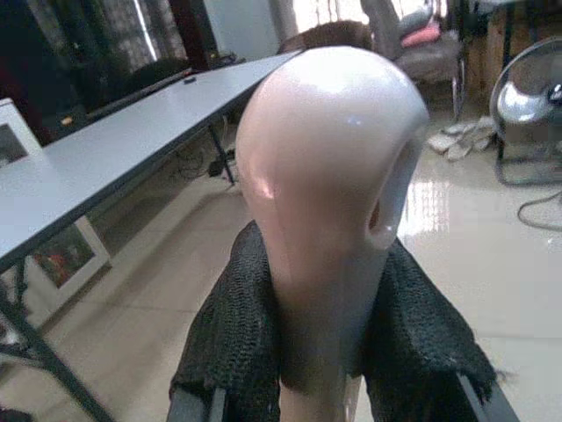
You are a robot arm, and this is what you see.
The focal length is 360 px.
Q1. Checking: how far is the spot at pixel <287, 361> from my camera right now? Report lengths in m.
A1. 0.071 metres.

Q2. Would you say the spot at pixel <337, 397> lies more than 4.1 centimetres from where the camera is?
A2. Yes.

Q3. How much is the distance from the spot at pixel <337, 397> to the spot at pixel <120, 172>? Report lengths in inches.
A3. Approximately 28.7 inches.

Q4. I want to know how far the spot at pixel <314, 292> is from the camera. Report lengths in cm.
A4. I'd say 6.0 centimetres.

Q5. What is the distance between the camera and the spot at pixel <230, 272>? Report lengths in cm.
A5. 7.5 centimetres.

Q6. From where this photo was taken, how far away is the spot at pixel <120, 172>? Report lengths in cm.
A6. Estimated at 71.3 centimetres.

